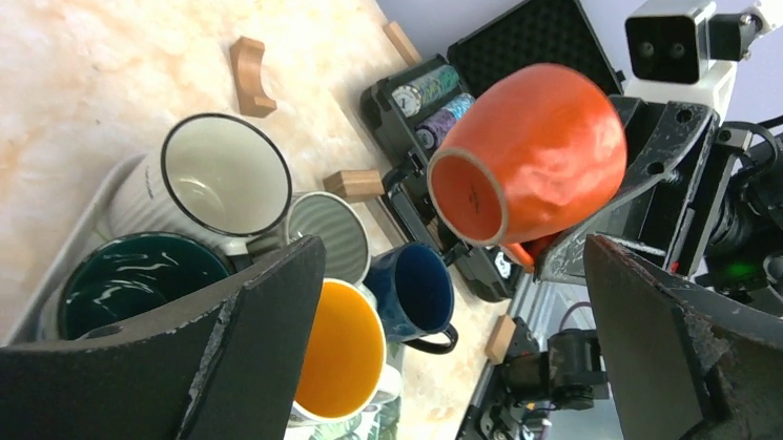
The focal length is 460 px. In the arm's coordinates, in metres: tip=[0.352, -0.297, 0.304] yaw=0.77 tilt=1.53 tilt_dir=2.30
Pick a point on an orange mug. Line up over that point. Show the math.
Orange mug: pixel (530, 156)
Spot straight below the gripper: (135, 386)
Error right in the picture ≈ 0.002 m
Error up in the picture ≈ 0.023 m
Picture right, in the arm's axes = (cos(yaw), sin(yaw)) = (cos(0.77), sin(0.77)) = (0.718, 0.696)
Picture up, in the arm's axes = (-sin(yaw), cos(yaw)) = (-0.696, 0.718)
Move = error right * picture right + error up * picture up = 0.002 * (0.718, 0.696) + 0.023 * (-0.696, 0.718) = (-0.015, 0.018) m
Target = tip + move = (0.352, -0.297) + (-0.015, 0.018) = (0.337, -0.279) m
Length of the move = sqrt((-0.015)^2 + 0.018^2) = 0.023 m
Lined up already (within 0.02 m)? 0.023 >= 0.02, so no
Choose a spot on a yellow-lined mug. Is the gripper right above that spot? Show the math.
Yellow-lined mug: pixel (351, 381)
Spot straight below the gripper: (135, 386)
Error right in the picture ≈ 0.097 m
Error up in the picture ≈ 0.005 m
Picture right, in the arm's axes = (cos(yaw), sin(yaw)) = (cos(0.77), sin(0.77)) = (0.718, 0.696)
Picture up, in the arm's axes = (-sin(yaw), cos(yaw)) = (-0.696, 0.718)
Move = error right * picture right + error up * picture up = 0.097 * (0.718, 0.696) + 0.005 * (-0.696, 0.718) = (0.066, 0.071) m
Target = tip + move = (0.352, -0.297) + (0.066, 0.071) = (0.418, -0.226) m
Length of the move = sqrt(0.066^2 + 0.071^2) = 0.097 m
Lined up (within 0.02 m)? 0.097 >= 0.02, so no
